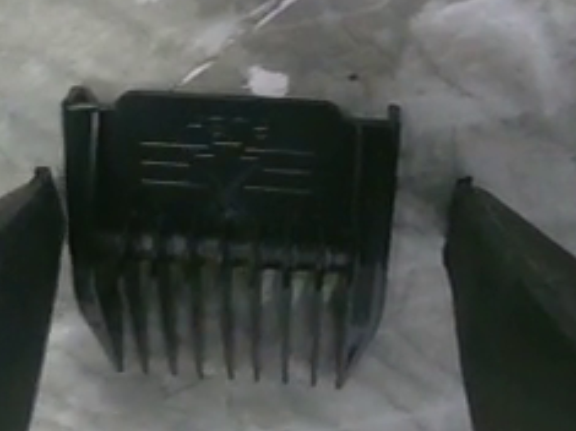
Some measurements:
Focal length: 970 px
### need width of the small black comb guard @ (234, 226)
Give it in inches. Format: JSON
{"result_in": 1.9}

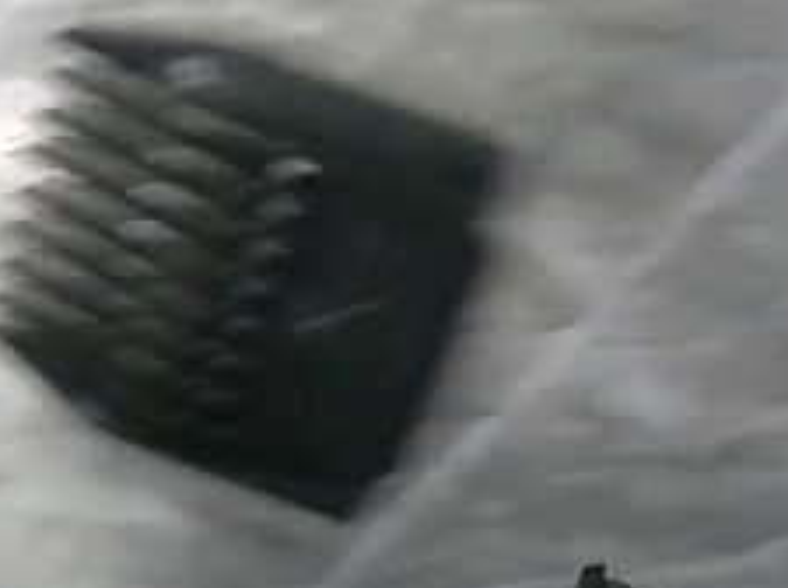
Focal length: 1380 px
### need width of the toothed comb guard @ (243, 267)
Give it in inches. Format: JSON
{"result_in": 2.1}

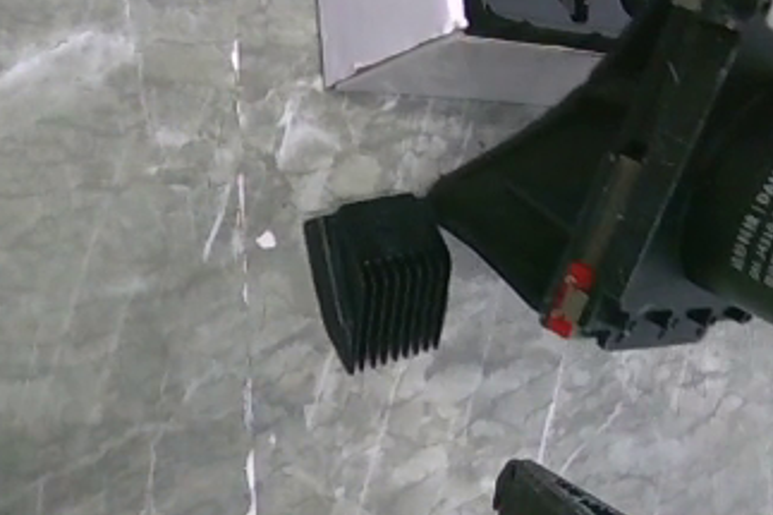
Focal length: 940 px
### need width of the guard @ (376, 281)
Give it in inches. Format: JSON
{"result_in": 1.8}

